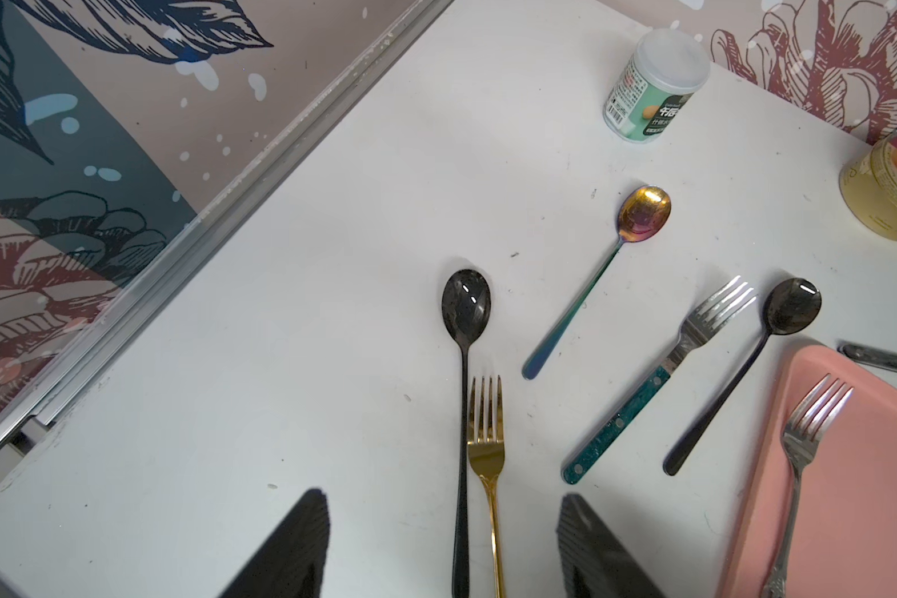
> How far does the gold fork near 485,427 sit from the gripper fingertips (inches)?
Approximately 7.6 inches.
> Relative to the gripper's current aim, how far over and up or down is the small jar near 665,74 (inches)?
That's 7.6 inches right and 3.7 inches up.
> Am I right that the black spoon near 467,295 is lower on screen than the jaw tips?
No.
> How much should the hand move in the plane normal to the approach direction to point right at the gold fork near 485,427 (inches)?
To line the gripper up with the gold fork near 485,427 in its own frame, it should move 1.1 inches right and 4.8 inches down.
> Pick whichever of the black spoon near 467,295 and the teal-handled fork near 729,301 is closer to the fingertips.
It's the black spoon.
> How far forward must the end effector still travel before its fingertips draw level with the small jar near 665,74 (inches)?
12.6 inches from the fingertips.
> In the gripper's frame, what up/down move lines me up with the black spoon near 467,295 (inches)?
The gripper's vertical error to the black spoon near 467,295, expressed in its own frame, is 1.9 inches down.
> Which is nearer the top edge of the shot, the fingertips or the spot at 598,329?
The spot at 598,329 is closer to the top edge than the fingertips.
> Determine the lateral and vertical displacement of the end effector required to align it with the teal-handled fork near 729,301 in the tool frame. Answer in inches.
The gripper should go 9.9 inches right and 2.9 inches down.
